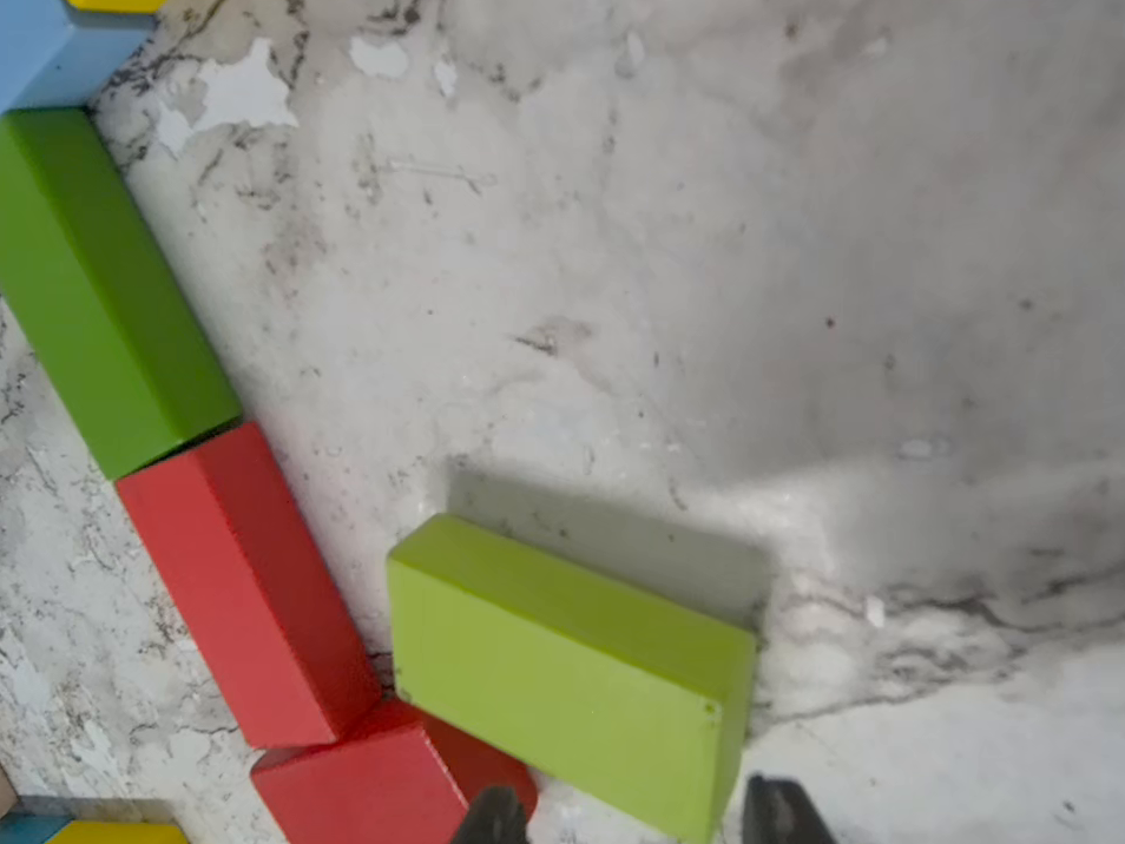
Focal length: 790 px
Looking at the picture, what's the actual width of the red block at pixel [214, 505] (cm)?
Answer: Approximately 3.1 centimeters.
What length does the red block at pixel [214, 505] have (cm)?
Answer: Roughly 6.0 centimeters.
What's the distance from my viewpoint to the light green block at pixel [591, 677] (cm)?
Answer: Around 11.6 centimeters.
What's the depth to the red block at pixel [214, 505] (cm)?
Answer: Close to 14.7 centimeters.
